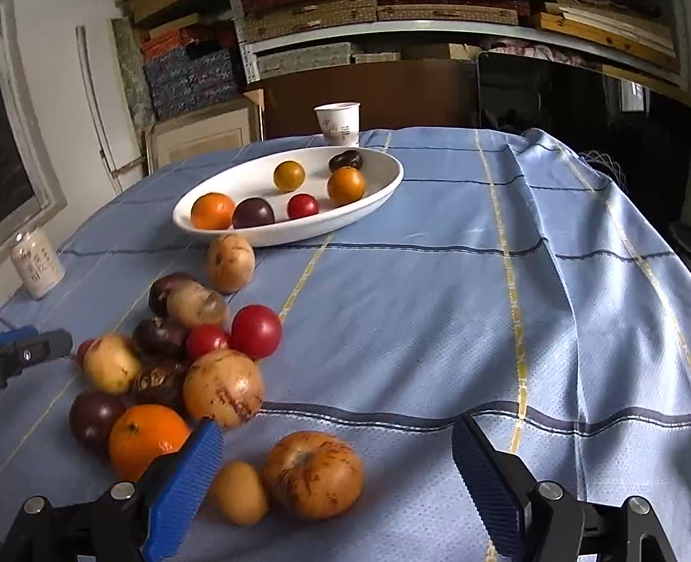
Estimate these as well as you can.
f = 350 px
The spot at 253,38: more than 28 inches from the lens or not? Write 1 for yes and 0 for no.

1

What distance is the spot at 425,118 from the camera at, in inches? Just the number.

48.1

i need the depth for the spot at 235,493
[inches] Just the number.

4.6

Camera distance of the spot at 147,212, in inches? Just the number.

19.3

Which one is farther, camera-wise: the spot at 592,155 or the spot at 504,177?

spot at 592,155

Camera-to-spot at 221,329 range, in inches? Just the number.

7.9

